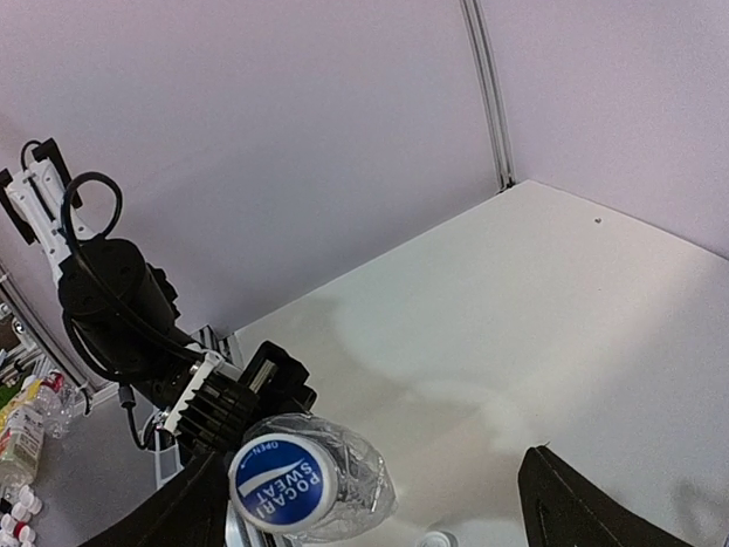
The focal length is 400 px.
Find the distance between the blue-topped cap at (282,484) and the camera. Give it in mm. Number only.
96
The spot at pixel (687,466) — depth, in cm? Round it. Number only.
27
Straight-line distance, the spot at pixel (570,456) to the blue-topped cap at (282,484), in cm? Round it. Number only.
35
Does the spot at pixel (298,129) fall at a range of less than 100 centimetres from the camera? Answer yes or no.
Yes
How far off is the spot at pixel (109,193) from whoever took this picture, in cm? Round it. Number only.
55
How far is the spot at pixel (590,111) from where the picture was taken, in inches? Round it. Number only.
23
